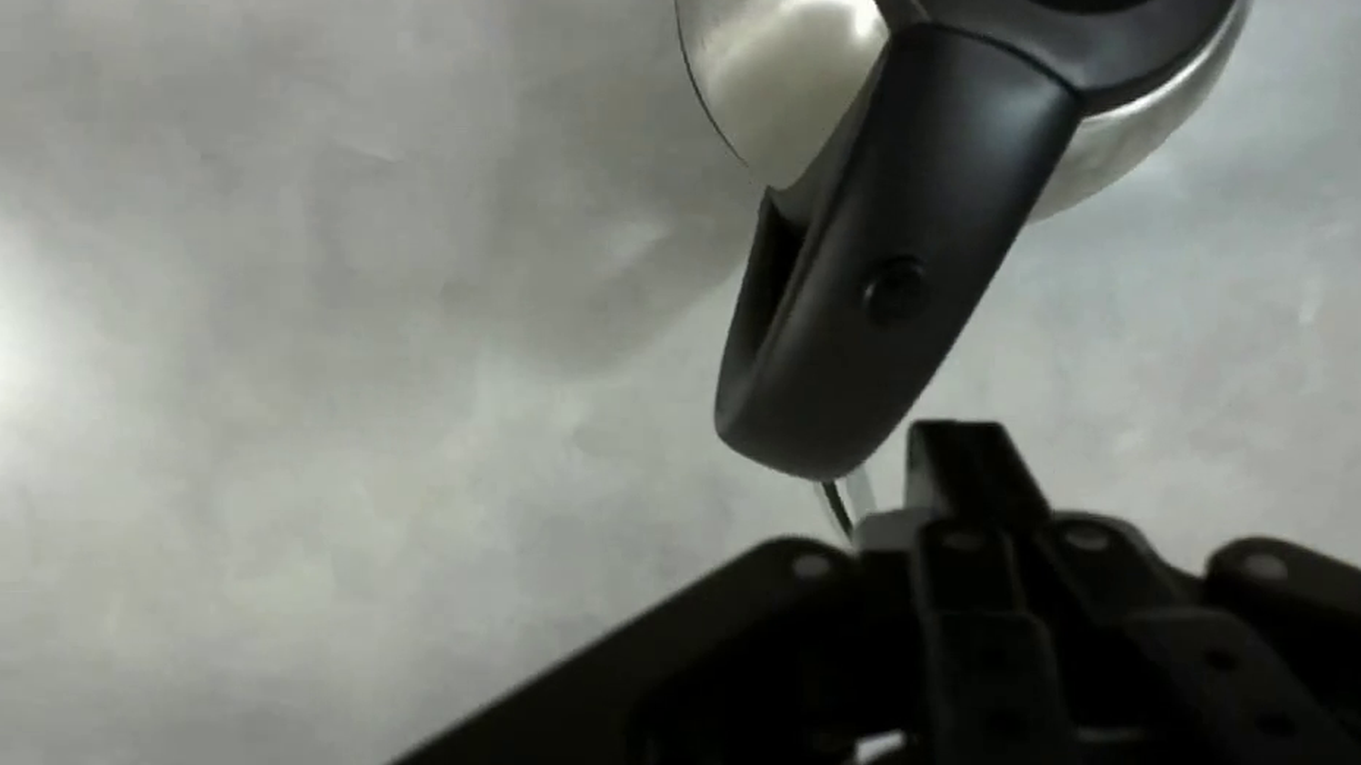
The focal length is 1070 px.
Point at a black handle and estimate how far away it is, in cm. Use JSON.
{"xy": [919, 189], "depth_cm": 22.0}
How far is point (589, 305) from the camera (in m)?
0.450
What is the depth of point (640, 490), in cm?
47.5
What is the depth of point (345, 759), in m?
0.501
